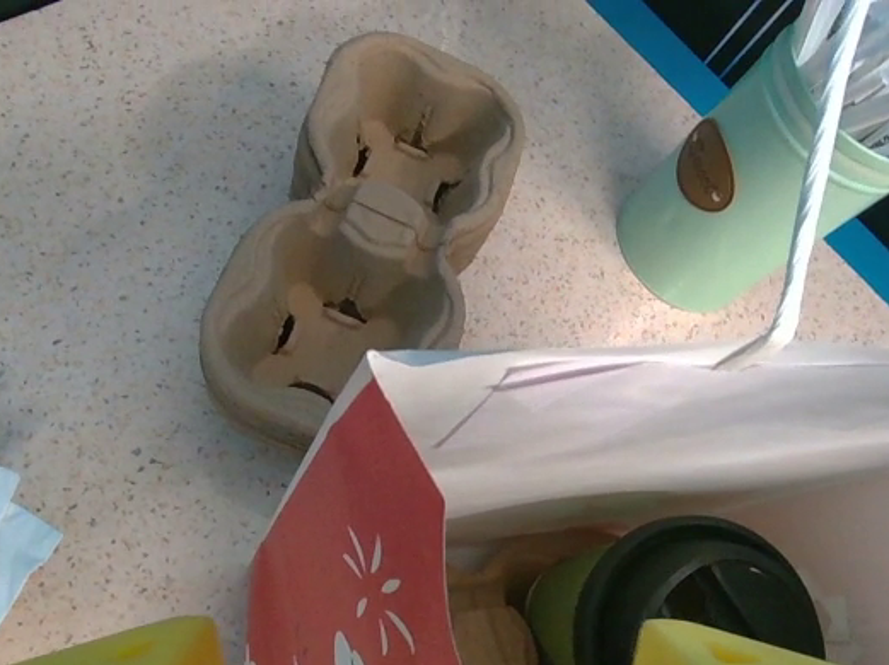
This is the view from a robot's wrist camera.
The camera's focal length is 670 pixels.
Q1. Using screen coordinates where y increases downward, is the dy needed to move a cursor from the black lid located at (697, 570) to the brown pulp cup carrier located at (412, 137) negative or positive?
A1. negative

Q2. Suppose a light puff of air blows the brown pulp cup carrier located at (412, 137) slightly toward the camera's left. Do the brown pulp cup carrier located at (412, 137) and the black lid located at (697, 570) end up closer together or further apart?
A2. further apart

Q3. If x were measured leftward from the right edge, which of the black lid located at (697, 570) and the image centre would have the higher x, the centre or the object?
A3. the centre

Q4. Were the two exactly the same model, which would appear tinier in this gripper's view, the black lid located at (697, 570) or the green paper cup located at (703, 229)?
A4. the green paper cup

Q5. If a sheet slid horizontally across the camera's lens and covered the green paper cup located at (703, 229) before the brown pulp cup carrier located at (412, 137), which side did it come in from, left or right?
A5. right

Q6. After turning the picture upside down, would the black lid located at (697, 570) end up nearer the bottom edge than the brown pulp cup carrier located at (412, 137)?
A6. no

